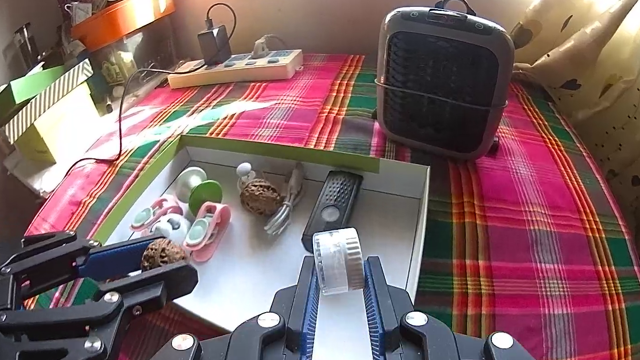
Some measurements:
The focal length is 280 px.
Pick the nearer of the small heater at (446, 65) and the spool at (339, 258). The spool
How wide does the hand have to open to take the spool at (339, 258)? Approximately 1.8 centimeters
